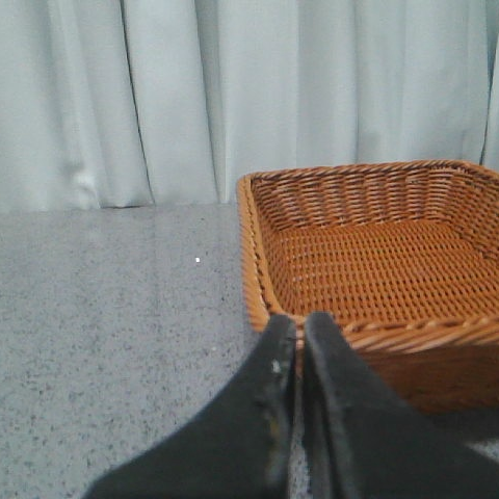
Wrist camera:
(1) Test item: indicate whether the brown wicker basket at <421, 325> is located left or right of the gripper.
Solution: It's right for the brown wicker basket at <421, 325>.
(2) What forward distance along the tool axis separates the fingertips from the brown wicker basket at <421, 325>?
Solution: About 3.5 inches along the axis.
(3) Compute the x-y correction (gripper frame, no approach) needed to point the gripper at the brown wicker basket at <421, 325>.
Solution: It's 2.1 inches to the right and 1.6 inches down in the gripper's frame.
